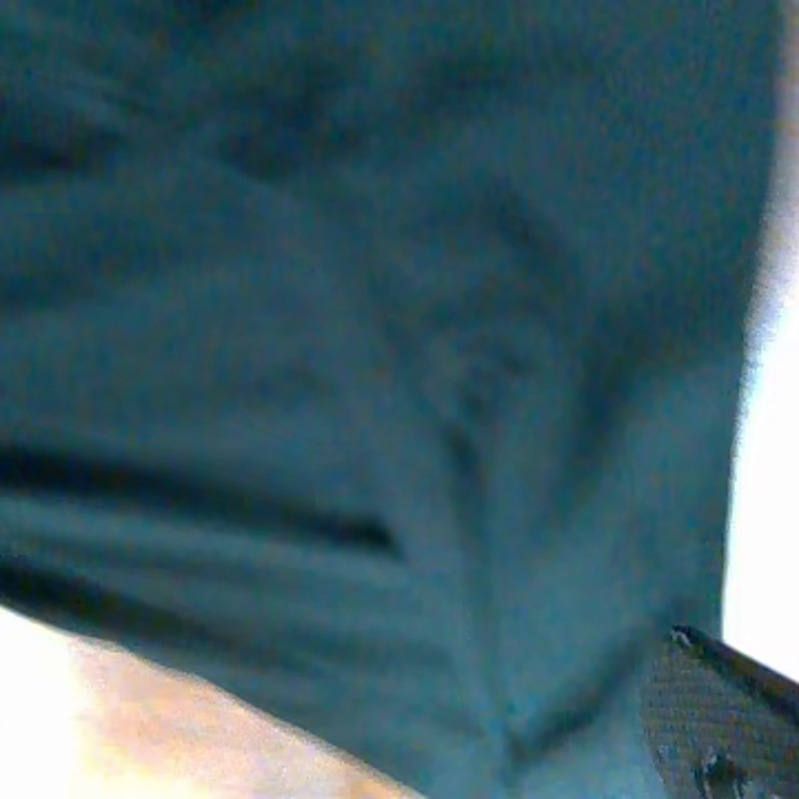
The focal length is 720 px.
the black fabric at pixel (194, 309) approach-axis distance ahead of gripper:
159 millimeters.
the black fabric at pixel (194, 309) left/right of gripper:
Left.
